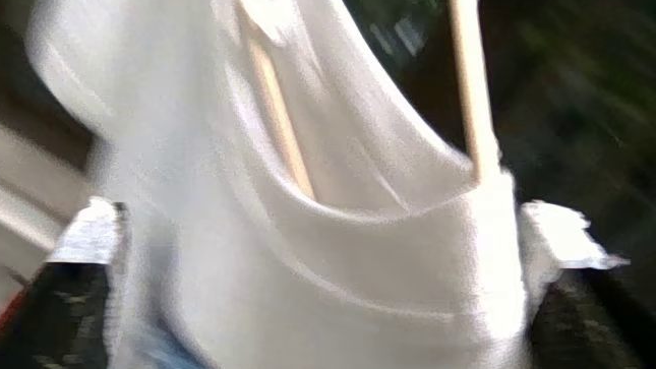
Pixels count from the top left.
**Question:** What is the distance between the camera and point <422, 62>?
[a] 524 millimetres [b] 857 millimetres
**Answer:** b

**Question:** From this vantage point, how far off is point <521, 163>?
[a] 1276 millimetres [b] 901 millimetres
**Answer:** b

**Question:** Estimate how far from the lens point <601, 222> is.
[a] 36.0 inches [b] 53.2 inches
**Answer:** a

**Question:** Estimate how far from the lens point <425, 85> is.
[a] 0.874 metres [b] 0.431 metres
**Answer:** a

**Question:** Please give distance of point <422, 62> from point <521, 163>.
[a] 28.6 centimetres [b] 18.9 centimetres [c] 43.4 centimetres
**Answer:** b

